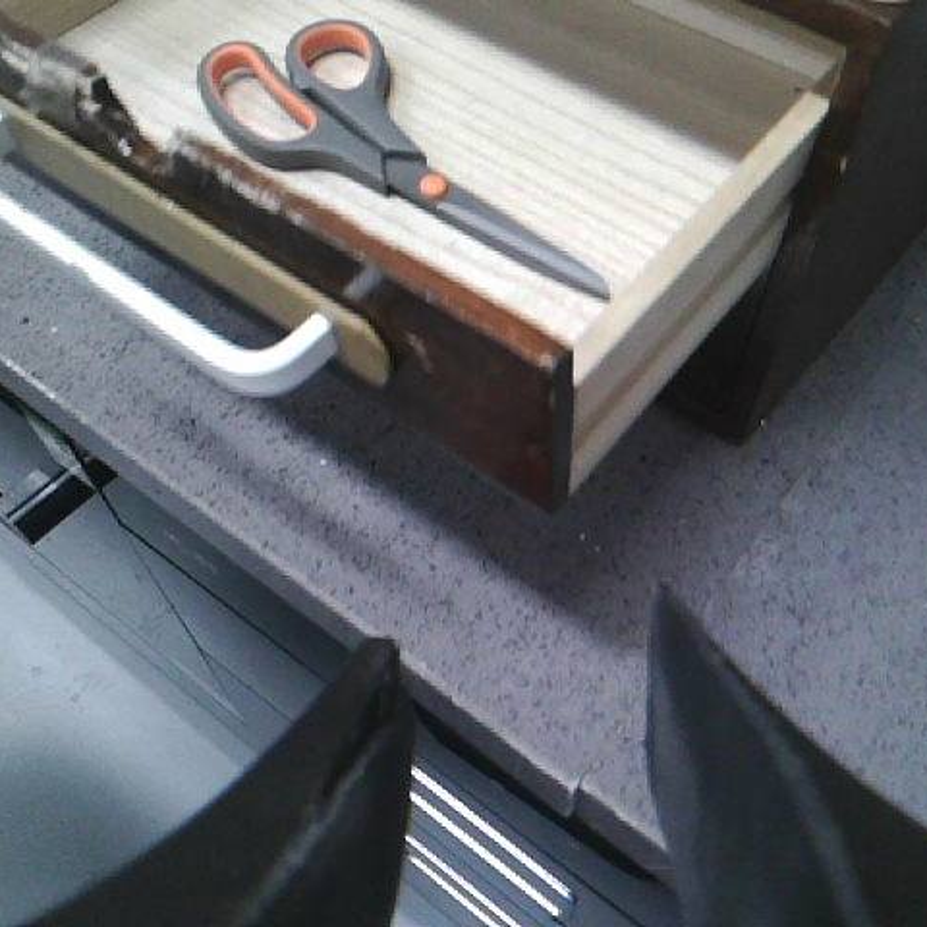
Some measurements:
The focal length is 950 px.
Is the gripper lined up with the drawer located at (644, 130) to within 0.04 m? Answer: nope
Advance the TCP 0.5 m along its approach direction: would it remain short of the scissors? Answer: nope
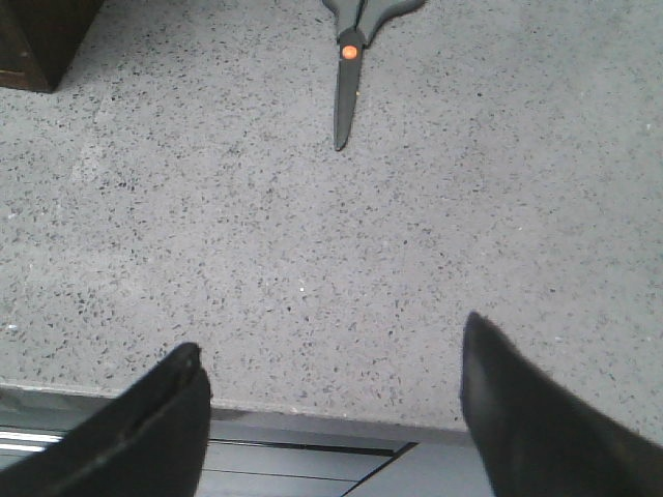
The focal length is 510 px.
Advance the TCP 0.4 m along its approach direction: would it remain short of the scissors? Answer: nope
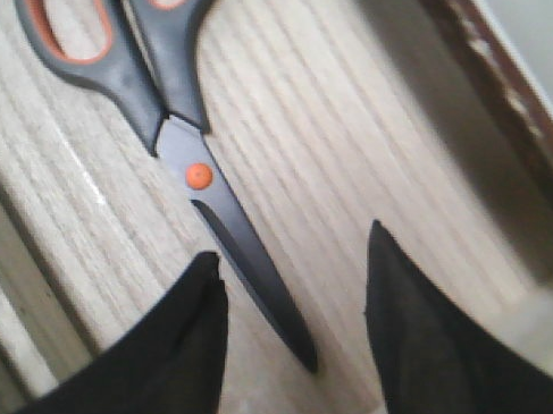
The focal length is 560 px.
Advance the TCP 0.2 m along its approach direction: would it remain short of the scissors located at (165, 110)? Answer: nope
